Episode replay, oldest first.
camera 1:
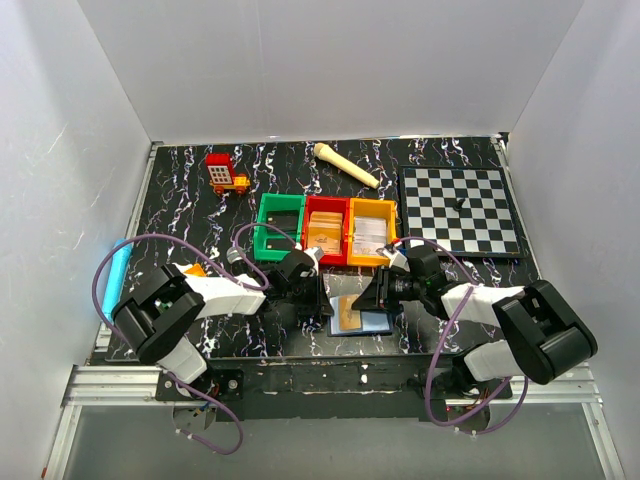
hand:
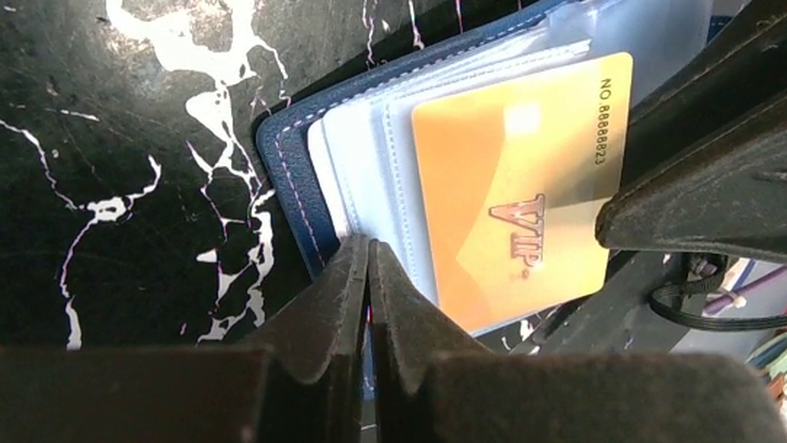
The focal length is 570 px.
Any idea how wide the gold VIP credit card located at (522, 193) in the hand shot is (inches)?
2.0 inches
